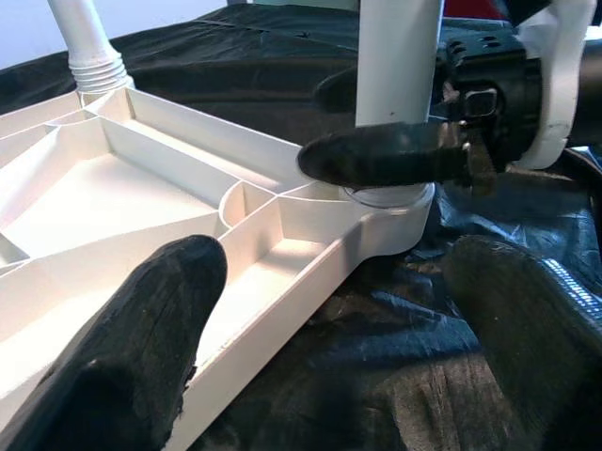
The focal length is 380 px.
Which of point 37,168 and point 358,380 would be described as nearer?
point 358,380

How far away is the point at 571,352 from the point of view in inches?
2.39

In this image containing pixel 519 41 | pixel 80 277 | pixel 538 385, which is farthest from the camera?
pixel 80 277

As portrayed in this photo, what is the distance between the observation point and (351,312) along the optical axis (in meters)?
0.192

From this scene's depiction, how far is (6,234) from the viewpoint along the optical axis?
0.772ft

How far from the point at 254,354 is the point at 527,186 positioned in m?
0.227

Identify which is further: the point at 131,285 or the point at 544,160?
the point at 544,160

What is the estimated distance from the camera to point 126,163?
0.309 m

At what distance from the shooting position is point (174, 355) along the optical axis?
7.2 cm

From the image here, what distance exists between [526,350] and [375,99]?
141 millimetres

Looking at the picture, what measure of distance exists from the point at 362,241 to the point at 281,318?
2.64 inches

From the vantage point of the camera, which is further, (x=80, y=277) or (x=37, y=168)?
(x=37, y=168)

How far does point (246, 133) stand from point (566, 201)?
226 mm

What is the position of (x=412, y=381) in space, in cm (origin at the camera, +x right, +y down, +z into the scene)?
(4.5, 6.6, 16.1)

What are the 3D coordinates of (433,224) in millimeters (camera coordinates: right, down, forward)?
(80, -1, 242)

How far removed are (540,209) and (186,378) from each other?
253 millimetres

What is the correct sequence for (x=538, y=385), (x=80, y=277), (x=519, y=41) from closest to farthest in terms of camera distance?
(x=538, y=385)
(x=519, y=41)
(x=80, y=277)

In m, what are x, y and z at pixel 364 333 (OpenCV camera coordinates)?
(0.028, 0.051, 0.183)

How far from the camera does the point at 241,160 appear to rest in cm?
29.3

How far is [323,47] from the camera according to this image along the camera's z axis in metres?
0.537

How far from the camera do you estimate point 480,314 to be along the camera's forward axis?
8.5cm

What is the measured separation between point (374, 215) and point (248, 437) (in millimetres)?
119

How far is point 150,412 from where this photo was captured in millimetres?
65
